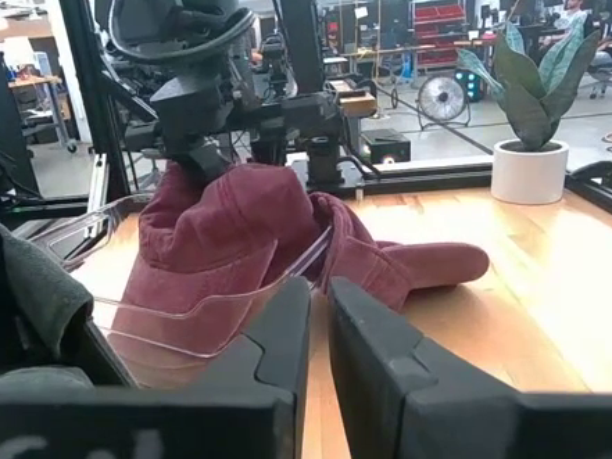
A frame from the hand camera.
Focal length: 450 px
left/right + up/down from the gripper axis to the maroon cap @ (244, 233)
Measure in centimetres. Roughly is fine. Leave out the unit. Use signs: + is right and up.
-3, -6
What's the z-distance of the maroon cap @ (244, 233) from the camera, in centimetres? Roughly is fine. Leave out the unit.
34
